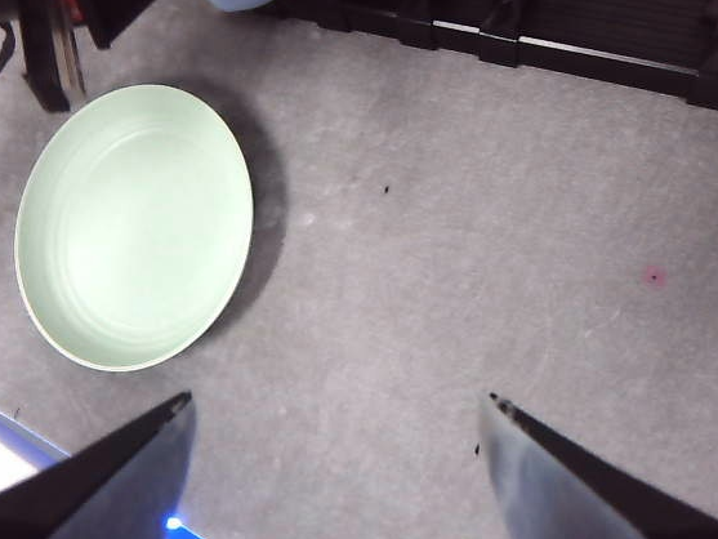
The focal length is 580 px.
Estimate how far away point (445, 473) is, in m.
0.336
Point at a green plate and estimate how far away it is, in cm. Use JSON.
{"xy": [133, 226], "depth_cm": 43.0}
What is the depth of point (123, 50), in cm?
45.4
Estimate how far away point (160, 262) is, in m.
0.418
